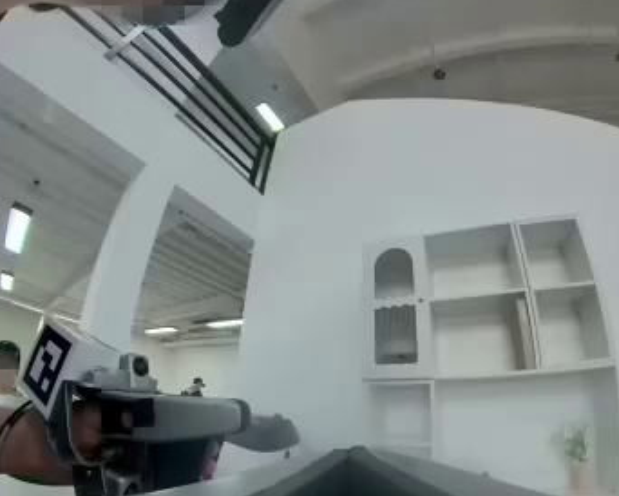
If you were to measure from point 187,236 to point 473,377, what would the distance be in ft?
8.460

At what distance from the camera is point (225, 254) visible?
284.6 cm

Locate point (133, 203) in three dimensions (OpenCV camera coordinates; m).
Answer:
(-0.960, -0.271, 1.440)

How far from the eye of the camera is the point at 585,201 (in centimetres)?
107.5

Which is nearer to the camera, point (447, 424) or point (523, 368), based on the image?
point (523, 368)

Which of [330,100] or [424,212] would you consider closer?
[424,212]

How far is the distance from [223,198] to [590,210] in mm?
2316

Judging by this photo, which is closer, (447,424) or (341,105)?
(447,424)

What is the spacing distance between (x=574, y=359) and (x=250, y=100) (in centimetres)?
537.2

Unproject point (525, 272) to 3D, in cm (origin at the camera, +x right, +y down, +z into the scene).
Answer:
(84.9, 6.0, 87.9)

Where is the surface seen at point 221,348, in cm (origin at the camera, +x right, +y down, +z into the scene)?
(-162.3, 173.6, 466.2)

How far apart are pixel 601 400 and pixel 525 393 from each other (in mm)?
325

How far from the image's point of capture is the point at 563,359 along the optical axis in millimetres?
798

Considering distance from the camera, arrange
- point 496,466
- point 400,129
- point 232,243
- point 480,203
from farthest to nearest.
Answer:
point 232,243, point 400,129, point 480,203, point 496,466

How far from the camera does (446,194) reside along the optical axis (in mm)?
1527

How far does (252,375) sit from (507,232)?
1.662 meters

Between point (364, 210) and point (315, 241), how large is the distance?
1.253 feet

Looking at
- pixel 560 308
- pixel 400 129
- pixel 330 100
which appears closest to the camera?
pixel 560 308

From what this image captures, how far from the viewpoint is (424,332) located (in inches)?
38.37

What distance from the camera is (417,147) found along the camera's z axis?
1.837 metres

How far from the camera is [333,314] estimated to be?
59.63 inches

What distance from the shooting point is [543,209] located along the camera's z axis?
46.52 inches

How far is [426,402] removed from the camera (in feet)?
3.388
